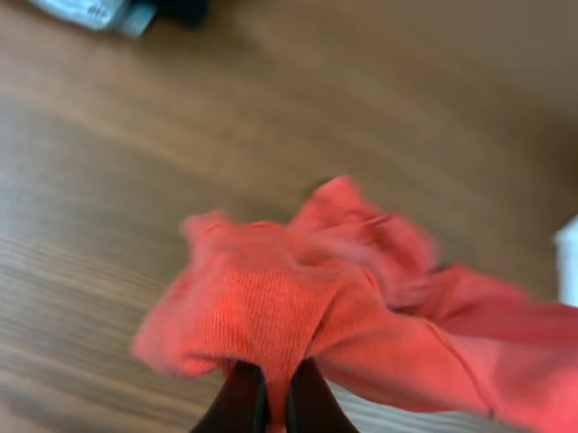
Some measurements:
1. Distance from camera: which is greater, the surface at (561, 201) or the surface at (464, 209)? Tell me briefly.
Probably the surface at (561, 201).
